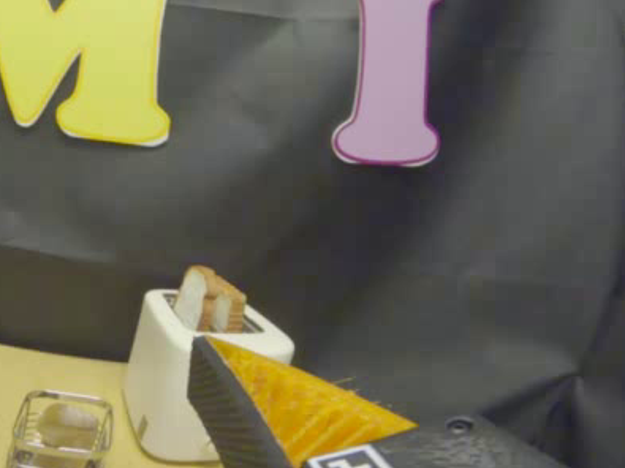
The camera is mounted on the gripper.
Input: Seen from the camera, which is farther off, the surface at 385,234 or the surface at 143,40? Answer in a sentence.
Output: The surface at 385,234, it's more distant.
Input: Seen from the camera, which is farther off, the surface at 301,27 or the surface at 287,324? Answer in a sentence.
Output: The surface at 287,324, it's more distant.
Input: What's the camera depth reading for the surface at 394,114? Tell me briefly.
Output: Close to 66.4 centimetres.
